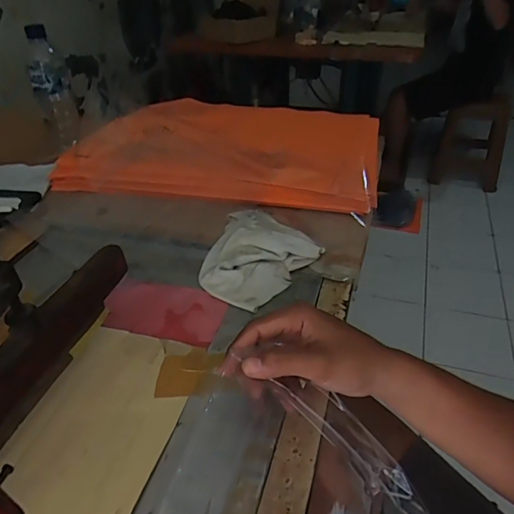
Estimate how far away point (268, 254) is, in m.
0.528
